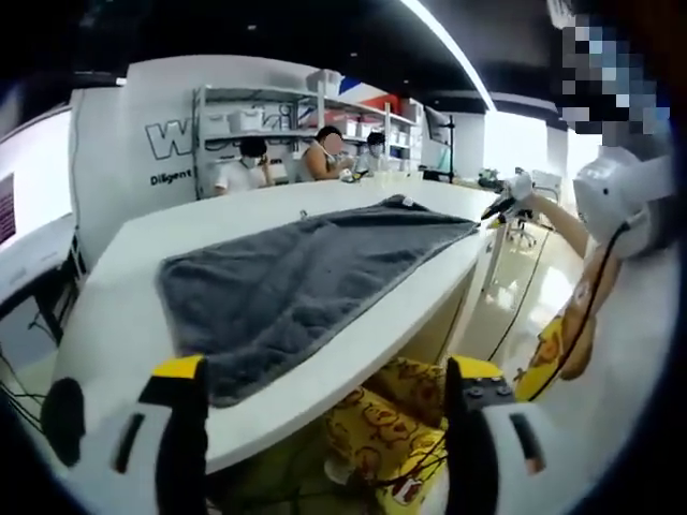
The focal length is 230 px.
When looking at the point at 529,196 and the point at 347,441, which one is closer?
the point at 347,441

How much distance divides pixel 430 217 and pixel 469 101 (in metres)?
6.560

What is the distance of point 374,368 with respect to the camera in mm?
184

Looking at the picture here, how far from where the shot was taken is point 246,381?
0.148m

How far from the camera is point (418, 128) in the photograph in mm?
4856

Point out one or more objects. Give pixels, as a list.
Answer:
- white wall [140, 129]

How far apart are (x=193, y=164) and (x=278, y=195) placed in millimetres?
1996

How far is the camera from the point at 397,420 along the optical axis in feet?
1.072

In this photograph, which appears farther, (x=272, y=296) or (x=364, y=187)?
(x=364, y=187)

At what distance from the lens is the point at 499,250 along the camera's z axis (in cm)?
151.4

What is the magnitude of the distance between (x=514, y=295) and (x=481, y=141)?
5054 millimetres

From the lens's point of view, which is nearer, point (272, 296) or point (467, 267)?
point (272, 296)

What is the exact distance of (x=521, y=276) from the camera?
1973 millimetres

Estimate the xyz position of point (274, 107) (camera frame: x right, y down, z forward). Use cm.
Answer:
(-93.3, -213.2, 261.2)

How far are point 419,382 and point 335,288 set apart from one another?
32.2 cm

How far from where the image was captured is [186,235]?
19.66 inches

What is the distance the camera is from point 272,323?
8.29 inches

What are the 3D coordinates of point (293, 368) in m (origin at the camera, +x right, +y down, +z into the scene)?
(-0.038, 0.093, 0.170)
